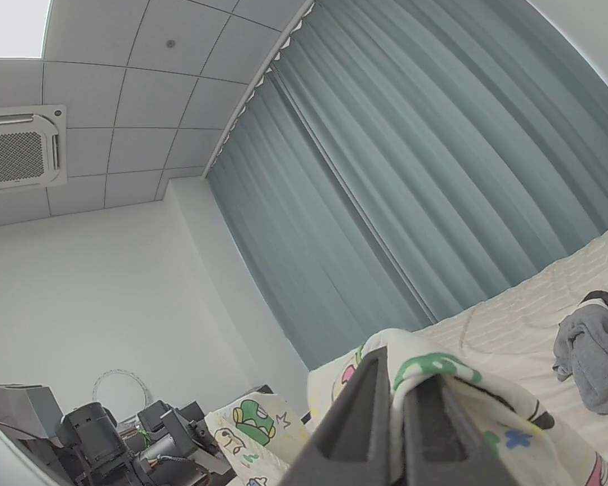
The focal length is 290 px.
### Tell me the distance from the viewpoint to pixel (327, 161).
216 centimeters

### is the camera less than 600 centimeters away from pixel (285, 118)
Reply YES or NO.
YES

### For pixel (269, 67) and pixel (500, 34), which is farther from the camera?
Pixel (269, 67)

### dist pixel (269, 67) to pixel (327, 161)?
113 centimeters

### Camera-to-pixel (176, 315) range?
301 centimeters

